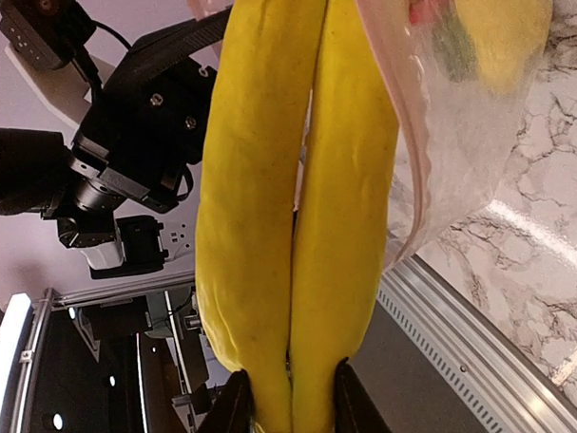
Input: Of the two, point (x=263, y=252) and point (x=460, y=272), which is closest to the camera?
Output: point (x=263, y=252)
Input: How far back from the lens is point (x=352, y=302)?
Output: about 89 mm
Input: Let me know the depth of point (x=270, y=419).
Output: about 84 mm
